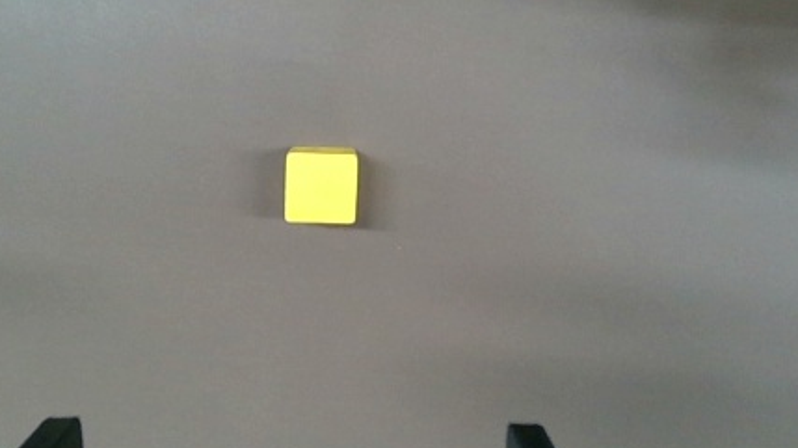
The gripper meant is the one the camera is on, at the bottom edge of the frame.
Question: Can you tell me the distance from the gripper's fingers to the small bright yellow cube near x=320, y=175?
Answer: Close to 33.8 cm.

